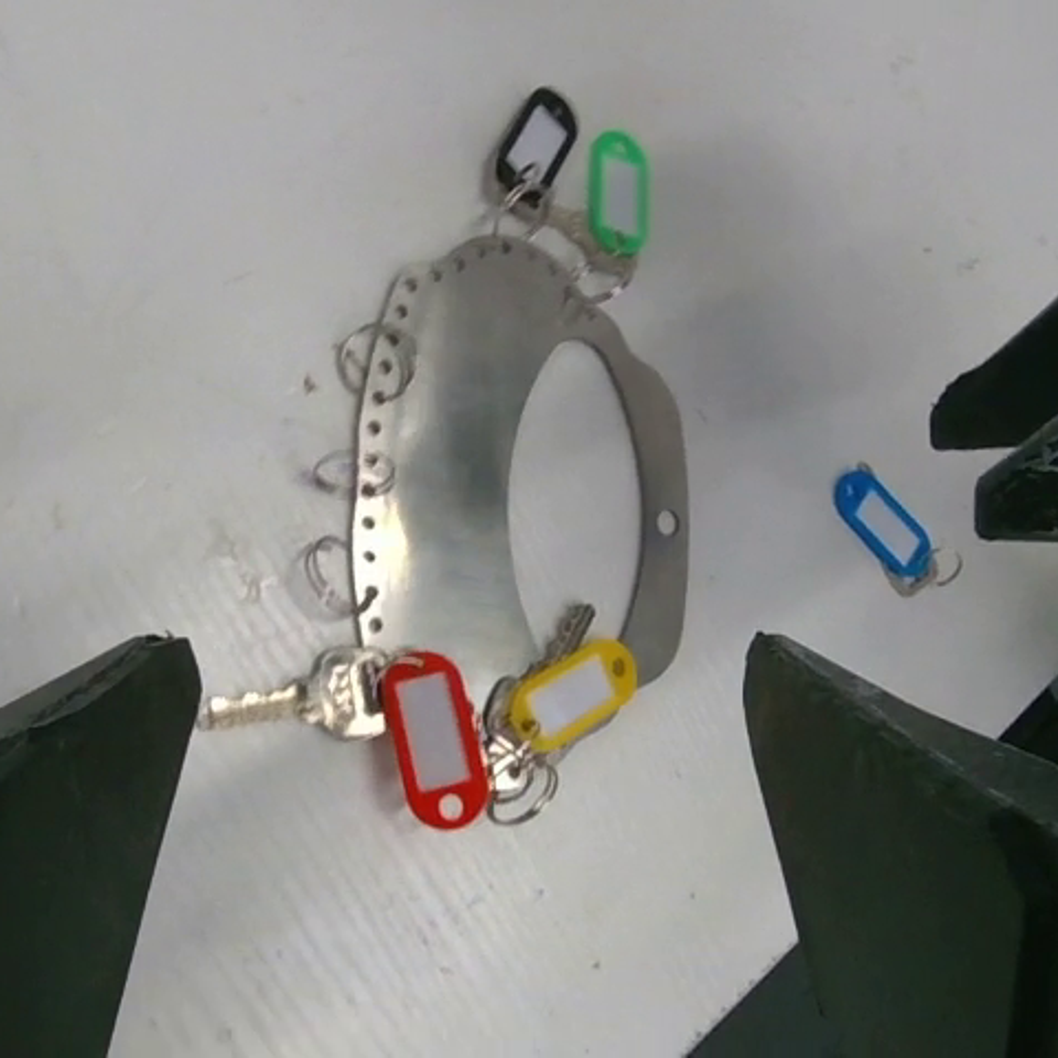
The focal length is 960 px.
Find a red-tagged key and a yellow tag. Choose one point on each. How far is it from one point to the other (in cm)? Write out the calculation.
Red-tagged key: at (424, 693), depth ~ 26.5 cm
Yellow tag: at (574, 693), depth ~ 29.1 cm
Difference in the image plane ~ 4.4 cm
Depth difference = 29.1 - 26.5 = 2.6 cm
Straight-line distance = sqrt(difference in the image plane**2 + depth difference**2) = sqrt(4.4**2 + 2.6**2) = 5.1 cm
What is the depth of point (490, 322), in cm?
30.6
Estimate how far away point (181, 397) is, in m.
0.26
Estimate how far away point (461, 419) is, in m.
0.30
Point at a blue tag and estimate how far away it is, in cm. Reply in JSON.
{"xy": [884, 527], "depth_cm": 35.7}
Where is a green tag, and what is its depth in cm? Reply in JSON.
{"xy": [620, 166], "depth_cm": 33.9}
